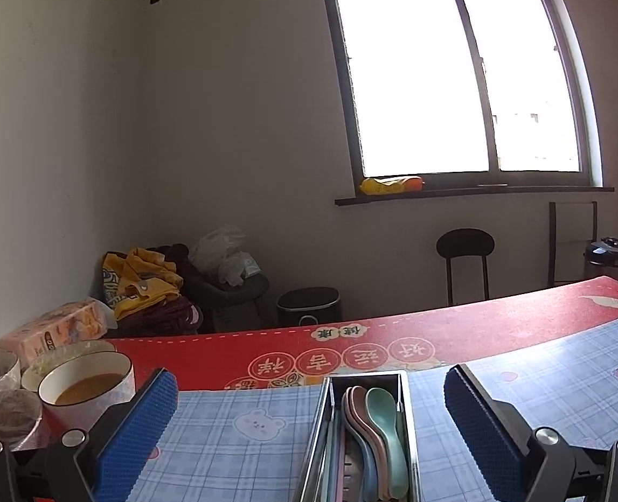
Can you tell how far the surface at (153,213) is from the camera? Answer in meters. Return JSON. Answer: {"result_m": 1.29}
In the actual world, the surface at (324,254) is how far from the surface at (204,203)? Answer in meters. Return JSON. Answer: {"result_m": 0.52}
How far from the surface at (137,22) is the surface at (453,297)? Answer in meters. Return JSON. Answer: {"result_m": 1.87}
